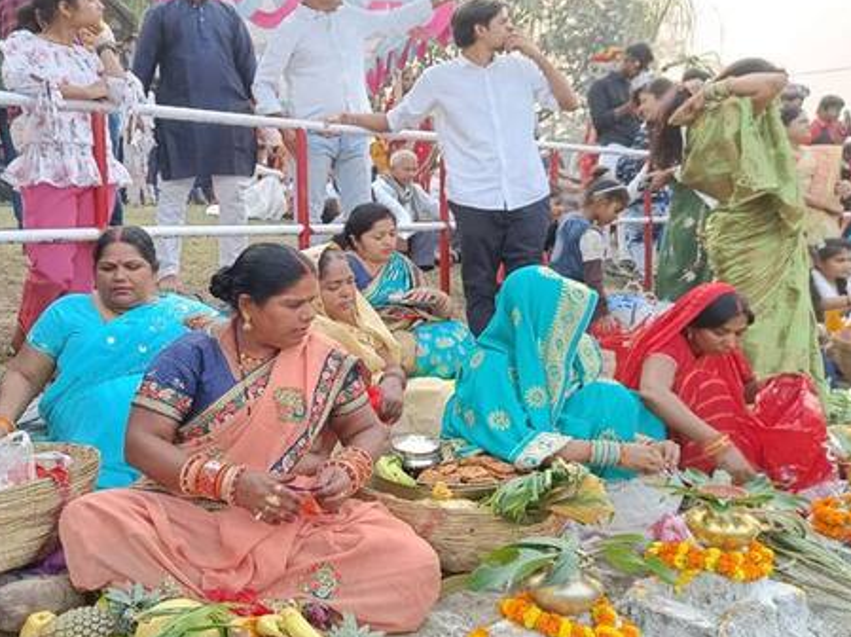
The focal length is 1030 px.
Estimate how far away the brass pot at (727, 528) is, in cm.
307.6
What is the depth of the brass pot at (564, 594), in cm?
252.1
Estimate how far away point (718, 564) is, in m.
3.014
